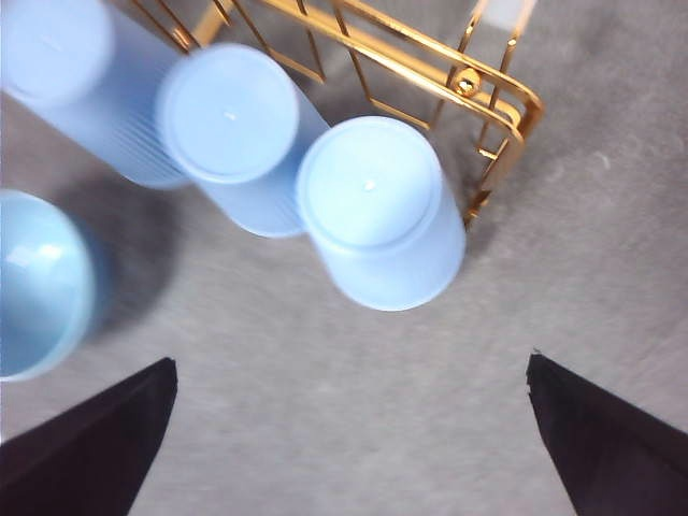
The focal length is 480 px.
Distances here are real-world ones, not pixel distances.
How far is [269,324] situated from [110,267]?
117mm

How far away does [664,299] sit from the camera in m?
0.298

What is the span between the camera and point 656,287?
0.300 m

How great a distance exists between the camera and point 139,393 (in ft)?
0.339

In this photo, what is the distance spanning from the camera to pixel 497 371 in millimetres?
314

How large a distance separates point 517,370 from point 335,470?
0.138 metres

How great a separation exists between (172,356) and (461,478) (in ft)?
0.707

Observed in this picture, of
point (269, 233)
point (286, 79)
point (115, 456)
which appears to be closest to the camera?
point (115, 456)

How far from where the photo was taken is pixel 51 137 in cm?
37.3

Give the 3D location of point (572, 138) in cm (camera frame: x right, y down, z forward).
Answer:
(14.0, -7.6, 31.1)

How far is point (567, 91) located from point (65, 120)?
0.940 feet

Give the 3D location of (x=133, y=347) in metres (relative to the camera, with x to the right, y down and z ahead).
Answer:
(-0.159, 0.066, 0.354)

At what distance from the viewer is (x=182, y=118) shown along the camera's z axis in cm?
19.6

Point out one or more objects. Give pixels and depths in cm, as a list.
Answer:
- bowl (38, 285): 35.6 cm

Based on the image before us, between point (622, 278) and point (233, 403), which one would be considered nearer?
point (622, 278)

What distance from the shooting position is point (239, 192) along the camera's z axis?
206mm

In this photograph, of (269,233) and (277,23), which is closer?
(269,233)

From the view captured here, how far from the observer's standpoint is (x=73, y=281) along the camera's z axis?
0.354 m
